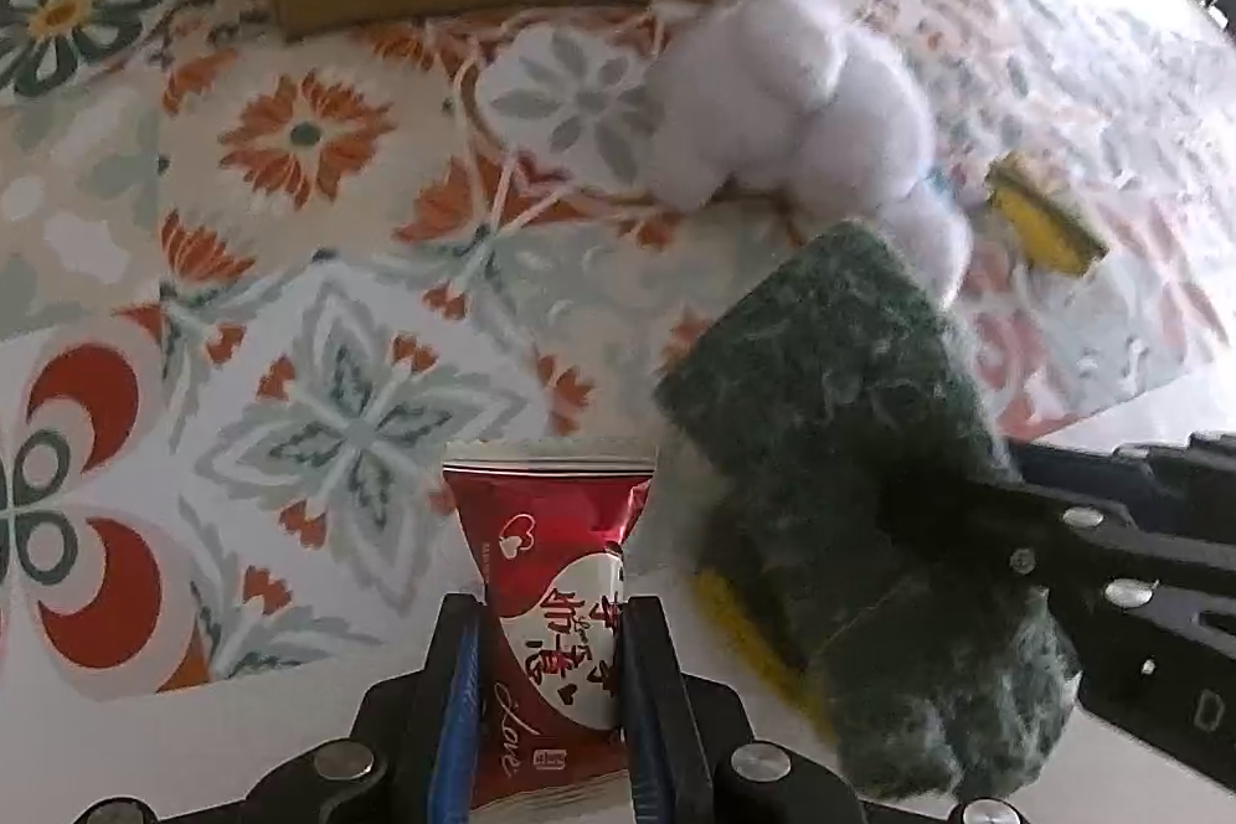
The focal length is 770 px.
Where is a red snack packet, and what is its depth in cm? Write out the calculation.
Location: (547, 510)
Opposite edges: (546, 442), (578, 785)
Size in pixels = sqrt((578 - 546)**2 + (785 - 442)**2) = 344 px
Actual size ~ 5.6 cm
Depth = focal length * actual size / size in pixels = 770 * 5.6 / 344 = 12.5 cm
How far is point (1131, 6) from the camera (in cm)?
44.1
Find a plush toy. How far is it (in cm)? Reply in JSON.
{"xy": [776, 96], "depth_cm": 18.6}
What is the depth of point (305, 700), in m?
0.153
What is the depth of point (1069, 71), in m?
0.338
